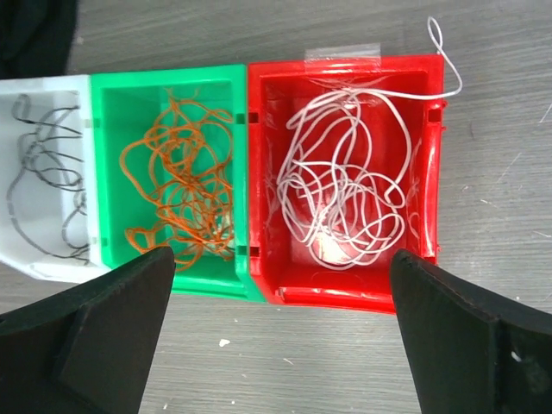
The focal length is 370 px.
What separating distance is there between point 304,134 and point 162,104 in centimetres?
12.5

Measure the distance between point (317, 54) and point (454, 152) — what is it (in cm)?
13.4

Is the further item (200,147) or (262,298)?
(200,147)

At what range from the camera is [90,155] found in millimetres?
282

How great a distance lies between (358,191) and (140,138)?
0.603 feet

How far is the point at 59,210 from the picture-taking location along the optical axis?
15.01 inches

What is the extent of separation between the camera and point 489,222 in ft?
0.934

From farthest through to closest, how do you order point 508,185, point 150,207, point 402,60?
point 150,207, point 508,185, point 402,60

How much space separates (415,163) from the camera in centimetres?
24.9

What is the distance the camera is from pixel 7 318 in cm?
7.9

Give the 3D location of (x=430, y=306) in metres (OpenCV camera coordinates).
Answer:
(0.045, 0.029, 0.107)

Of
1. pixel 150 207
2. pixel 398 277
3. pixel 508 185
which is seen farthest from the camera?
pixel 150 207

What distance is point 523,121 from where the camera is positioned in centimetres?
26.9

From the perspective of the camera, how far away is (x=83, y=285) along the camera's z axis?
103 mm

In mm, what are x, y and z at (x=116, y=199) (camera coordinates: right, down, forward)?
(-123, -6, 289)

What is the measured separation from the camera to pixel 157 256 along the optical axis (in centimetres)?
13.4

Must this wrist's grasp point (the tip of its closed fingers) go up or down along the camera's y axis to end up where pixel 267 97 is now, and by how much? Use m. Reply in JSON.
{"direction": "up", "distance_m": 0.093}

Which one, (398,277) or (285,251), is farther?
(285,251)

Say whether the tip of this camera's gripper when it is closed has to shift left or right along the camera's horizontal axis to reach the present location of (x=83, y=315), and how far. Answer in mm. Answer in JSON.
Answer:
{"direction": "left", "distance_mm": 45}

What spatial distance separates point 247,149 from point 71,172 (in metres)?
0.222

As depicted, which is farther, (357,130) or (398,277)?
(357,130)

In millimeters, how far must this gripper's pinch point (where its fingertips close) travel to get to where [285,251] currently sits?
164

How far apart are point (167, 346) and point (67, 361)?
0.326m

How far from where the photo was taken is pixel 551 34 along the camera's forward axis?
0.258 m

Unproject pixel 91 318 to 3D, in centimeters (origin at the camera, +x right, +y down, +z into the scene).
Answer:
(-4.4, 2.6, 8.9)

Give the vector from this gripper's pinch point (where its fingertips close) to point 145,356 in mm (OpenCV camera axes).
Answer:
(-43, 29, -28)

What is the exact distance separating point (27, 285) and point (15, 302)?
28 mm
